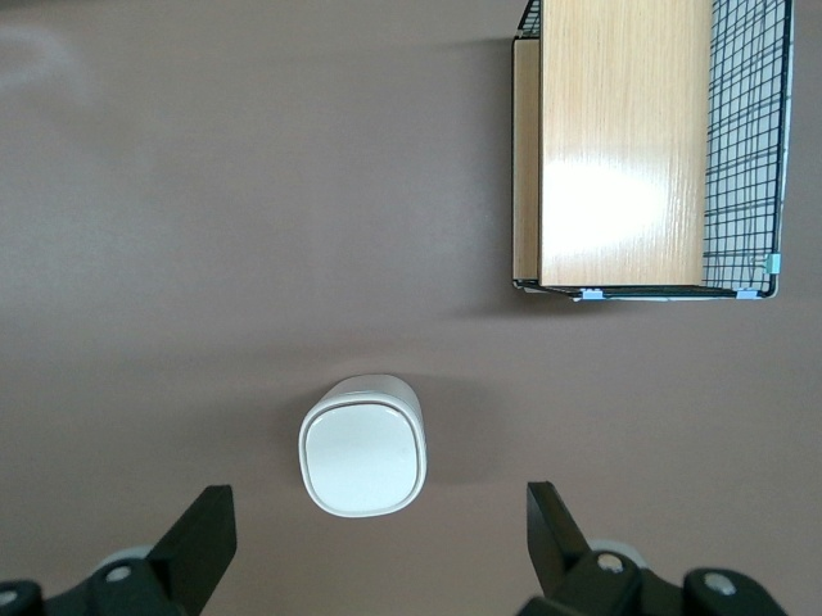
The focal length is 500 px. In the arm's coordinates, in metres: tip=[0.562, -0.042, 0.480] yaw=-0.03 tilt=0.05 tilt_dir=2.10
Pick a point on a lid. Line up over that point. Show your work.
Lid: pixel (361, 449)
Where the gripper would land: (422, 318)
Error right in the image: about -0.062 m
Error up in the image: about -0.123 m
Image right, in the arm's axes = (cos(yaw), sin(yaw)) = (cos(-0.03), sin(-0.03)) = (1.000, -0.030)
Image up, in the arm's axes = (-sin(yaw), cos(yaw)) = (0.030, 1.000)
Move = error right * image right + error up * image up = -0.062 * (1.000, -0.030) + (-0.123) * (0.030, 1.000) = (-0.066, -0.121) m
New position = tip + move = (0.562, -0.042) + (-0.066, -0.121) = (0.496, -0.163) m
Length of the move = sqrt((-0.066)^2 + (-0.121)^2) = 0.138 m
Lined up before moving (within 0.02 m)? 0.138 >= 0.02, so no
